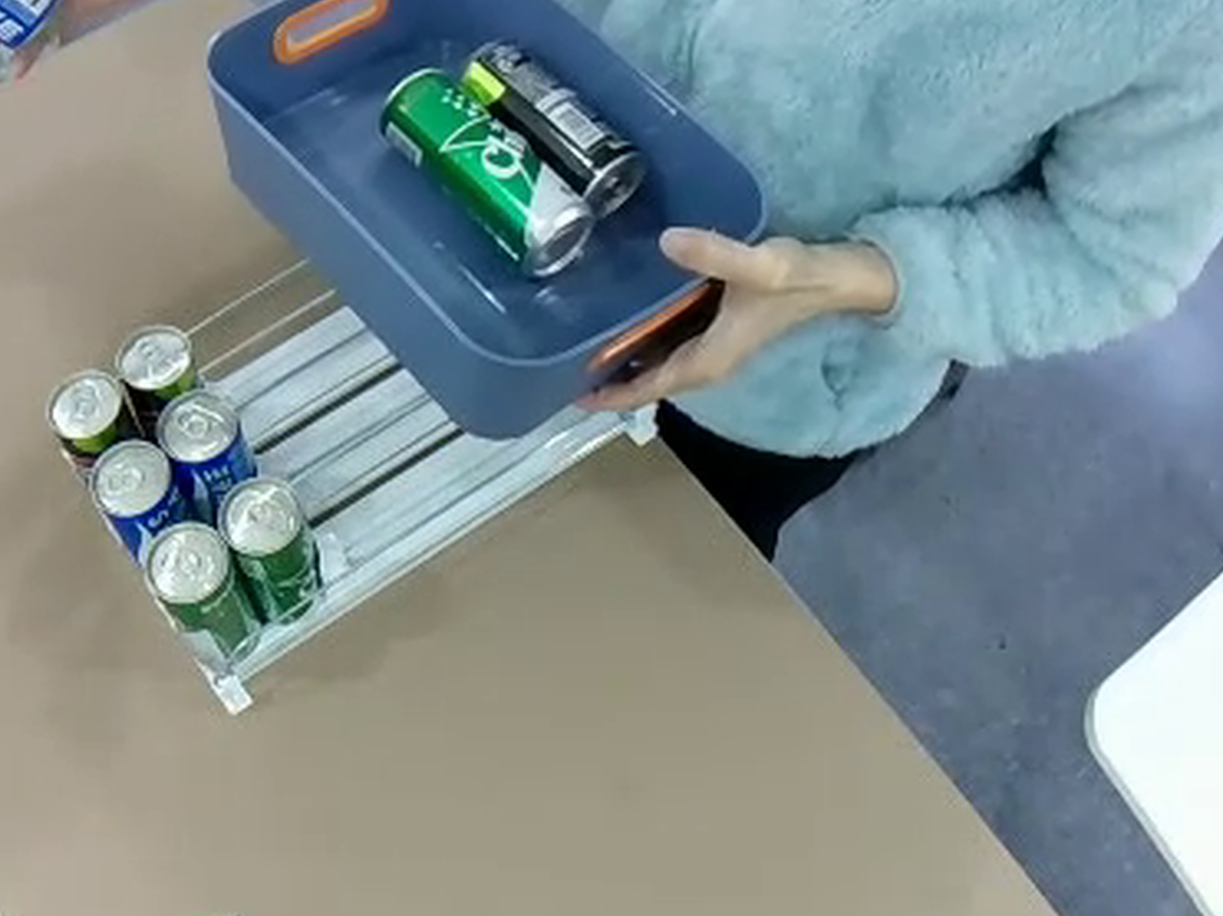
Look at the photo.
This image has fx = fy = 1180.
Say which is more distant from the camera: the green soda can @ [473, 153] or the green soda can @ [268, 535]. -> the green soda can @ [268, 535]
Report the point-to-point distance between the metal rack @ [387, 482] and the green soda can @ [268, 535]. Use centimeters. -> approx. 18.0 cm
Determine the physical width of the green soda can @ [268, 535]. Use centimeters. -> approx. 5.0 cm
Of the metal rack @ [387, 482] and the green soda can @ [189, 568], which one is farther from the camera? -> the metal rack
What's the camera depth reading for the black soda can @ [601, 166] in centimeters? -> approx. 60.3 cm
